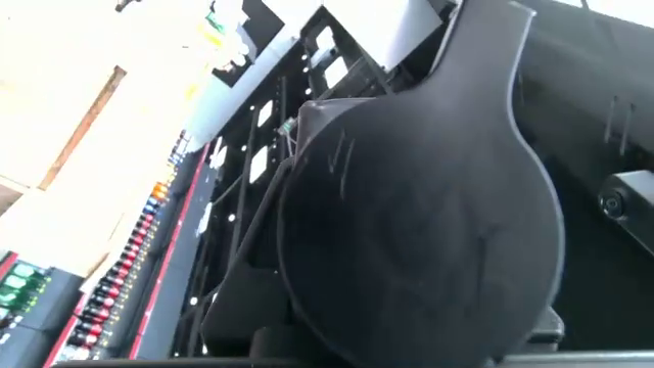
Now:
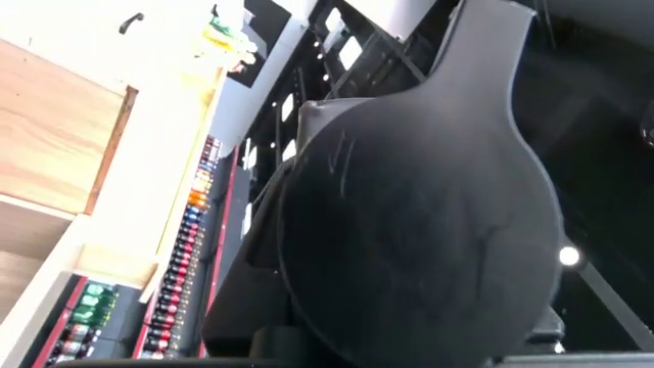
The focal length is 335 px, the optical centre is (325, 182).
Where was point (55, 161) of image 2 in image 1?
[19, 127]
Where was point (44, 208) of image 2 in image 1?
out of view
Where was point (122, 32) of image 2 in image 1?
[118, 10]
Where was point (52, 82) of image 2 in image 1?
[34, 46]
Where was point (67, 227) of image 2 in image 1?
[17, 199]
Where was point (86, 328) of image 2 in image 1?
[5, 312]
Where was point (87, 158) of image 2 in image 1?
[56, 131]
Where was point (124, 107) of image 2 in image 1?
[107, 87]
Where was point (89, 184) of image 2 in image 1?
[53, 158]
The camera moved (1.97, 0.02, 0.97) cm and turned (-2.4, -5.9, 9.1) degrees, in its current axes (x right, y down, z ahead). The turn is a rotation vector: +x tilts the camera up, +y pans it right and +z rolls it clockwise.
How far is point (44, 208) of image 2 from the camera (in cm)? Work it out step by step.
Match in image 1: out of view, so can't triangulate
Depth: about 62.8 cm
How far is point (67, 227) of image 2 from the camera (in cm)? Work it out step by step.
Match in image 1: (17, 199)
Lens distortion: small
Corrected for the turn = (17, 199) rotated by (2.4, 5.9, -9.1) degrees = (81, 226)
Disparity in x = 81 - 67 = 14 px
Pixels from centre = 81 - 325 = -244 px
Depth = (focal length * move right - pixels from centre * move ahead) / disparity = (335 * 1.97 - (-244) * 0.97) / 14 = (659.95 - (-236.68)) / 14 = 896.63 / 14 = 64.0 cm
